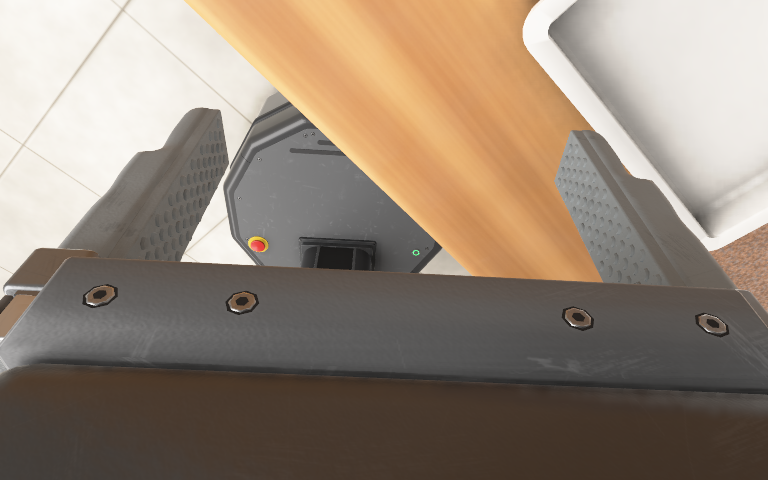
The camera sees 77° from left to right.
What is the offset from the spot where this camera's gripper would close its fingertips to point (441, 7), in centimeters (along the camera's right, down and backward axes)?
(3.9, -14.0, -19.7)

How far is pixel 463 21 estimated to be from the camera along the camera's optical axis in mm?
364

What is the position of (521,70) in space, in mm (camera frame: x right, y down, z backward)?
(109, -135, -387)

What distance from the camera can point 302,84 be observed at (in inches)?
15.59

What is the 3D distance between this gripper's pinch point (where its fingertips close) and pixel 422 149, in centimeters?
27.7

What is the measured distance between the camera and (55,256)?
0.09 m

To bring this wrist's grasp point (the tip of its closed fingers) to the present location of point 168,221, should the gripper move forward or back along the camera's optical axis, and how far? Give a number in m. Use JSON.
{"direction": "back", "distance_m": 0.045}

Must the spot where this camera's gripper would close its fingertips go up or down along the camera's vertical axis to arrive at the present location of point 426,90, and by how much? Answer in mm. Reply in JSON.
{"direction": "up", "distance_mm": 92}

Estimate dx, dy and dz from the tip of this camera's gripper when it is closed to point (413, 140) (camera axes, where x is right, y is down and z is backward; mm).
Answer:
(22, -56, -266)

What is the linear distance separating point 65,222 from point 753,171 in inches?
64.00

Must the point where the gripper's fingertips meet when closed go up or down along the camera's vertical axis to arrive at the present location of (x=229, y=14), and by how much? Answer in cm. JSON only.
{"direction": "up", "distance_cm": 13.7}

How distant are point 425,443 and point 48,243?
1.77 meters

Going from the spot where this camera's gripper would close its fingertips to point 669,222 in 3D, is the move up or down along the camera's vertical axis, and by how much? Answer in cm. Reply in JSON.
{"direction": "down", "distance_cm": 2.7}

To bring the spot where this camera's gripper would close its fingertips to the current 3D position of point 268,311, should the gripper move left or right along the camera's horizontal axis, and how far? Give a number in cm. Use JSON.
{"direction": "left", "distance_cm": 2.1}

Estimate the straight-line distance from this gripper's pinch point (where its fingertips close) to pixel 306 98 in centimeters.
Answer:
26.6

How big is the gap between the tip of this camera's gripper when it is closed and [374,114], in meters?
0.26

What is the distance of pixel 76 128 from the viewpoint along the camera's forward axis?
1.25 meters

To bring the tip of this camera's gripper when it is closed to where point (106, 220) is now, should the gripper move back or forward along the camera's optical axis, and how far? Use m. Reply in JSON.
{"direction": "back", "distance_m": 0.056}

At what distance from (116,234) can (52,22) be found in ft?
4.25

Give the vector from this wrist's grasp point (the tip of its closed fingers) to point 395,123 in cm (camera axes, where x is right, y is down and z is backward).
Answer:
(0.6, -6.9, -25.6)
